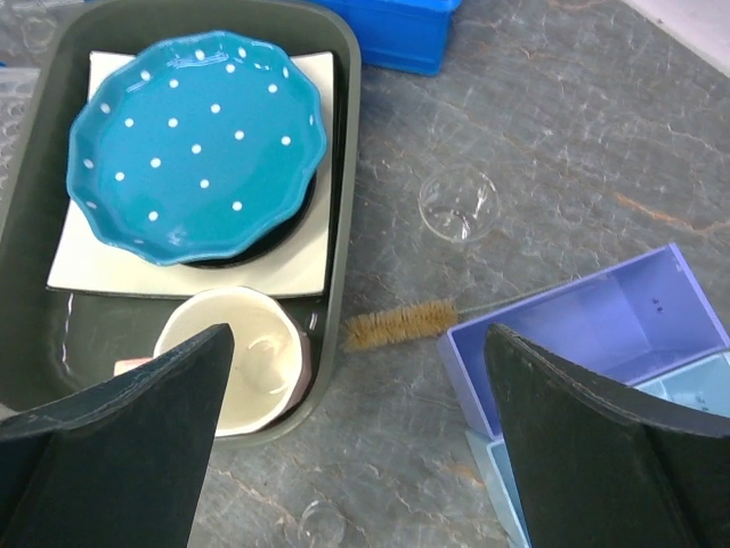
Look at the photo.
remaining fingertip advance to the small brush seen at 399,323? The along-axis distance from the fingertips to the small brush seen at 399,323 works out to 115 mm.
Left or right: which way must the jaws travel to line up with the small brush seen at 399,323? Compared with the jaws, the small brush seen at 399,323 is off to the right.
